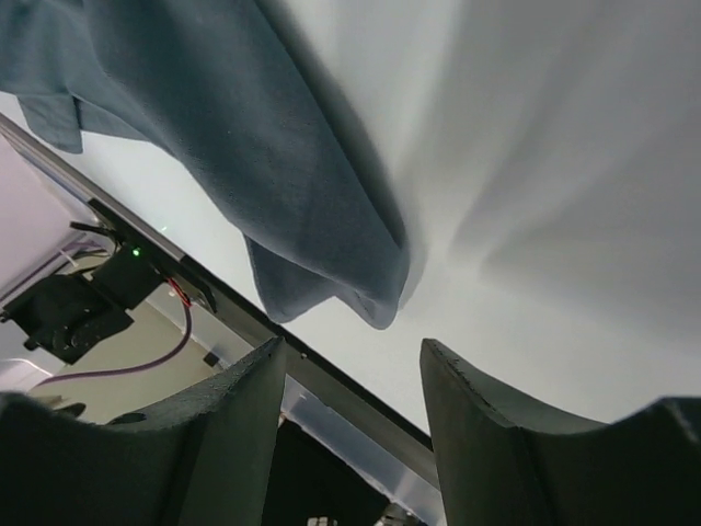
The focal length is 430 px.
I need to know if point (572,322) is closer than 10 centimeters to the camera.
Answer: no
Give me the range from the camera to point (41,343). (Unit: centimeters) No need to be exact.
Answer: approx. 42 centimeters
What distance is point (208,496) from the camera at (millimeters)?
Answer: approx. 76 millimeters
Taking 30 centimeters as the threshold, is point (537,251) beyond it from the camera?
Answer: no
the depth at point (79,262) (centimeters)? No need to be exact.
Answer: approx. 76 centimeters
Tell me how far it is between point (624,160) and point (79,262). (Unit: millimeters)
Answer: approx. 855 millimeters
